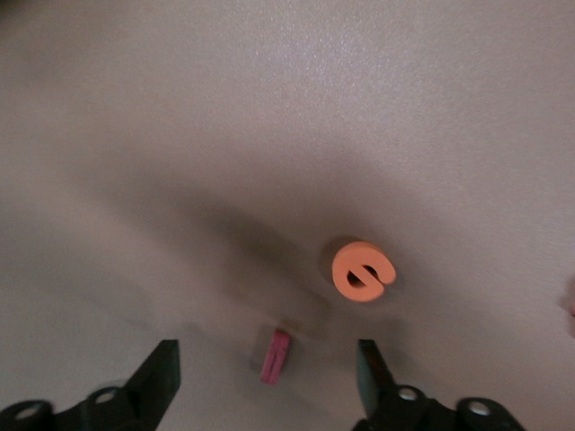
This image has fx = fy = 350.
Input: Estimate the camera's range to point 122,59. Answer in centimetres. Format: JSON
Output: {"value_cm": 14.3}
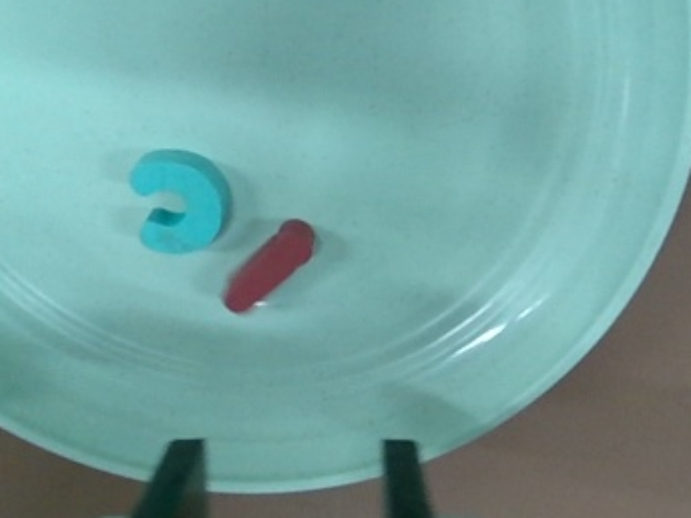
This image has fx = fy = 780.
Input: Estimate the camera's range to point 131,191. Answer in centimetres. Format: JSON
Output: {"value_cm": 18.5}
